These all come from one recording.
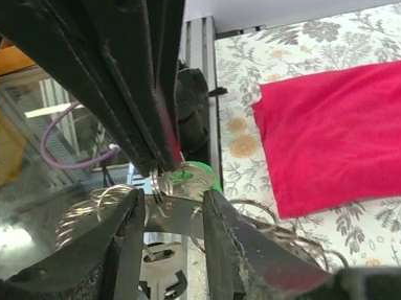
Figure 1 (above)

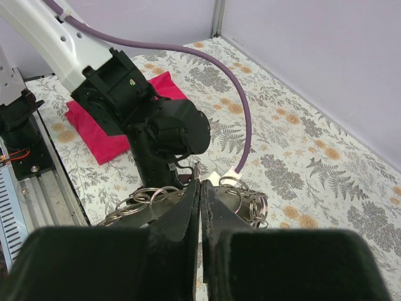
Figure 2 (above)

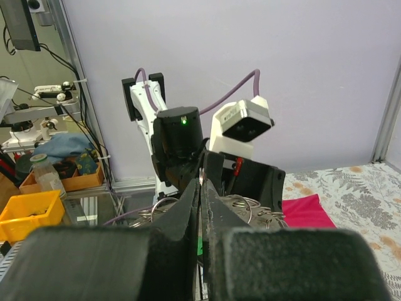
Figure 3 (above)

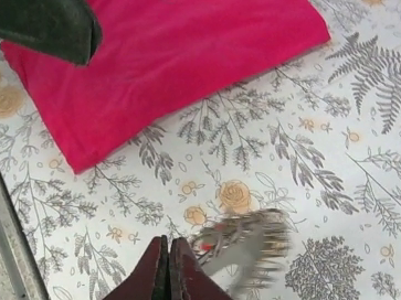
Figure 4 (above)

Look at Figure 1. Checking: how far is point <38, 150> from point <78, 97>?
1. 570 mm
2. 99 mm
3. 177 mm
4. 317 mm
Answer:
1
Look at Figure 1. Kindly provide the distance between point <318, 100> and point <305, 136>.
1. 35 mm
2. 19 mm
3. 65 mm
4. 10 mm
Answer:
3
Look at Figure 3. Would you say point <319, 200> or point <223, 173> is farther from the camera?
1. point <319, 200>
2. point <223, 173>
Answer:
1
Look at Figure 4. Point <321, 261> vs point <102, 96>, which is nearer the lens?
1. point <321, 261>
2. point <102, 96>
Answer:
1
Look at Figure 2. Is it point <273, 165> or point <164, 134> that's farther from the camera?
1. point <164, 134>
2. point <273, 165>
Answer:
2
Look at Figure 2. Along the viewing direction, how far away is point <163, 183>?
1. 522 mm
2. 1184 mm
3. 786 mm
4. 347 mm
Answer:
4
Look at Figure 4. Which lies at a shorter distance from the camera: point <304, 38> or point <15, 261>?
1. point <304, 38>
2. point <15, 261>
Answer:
2
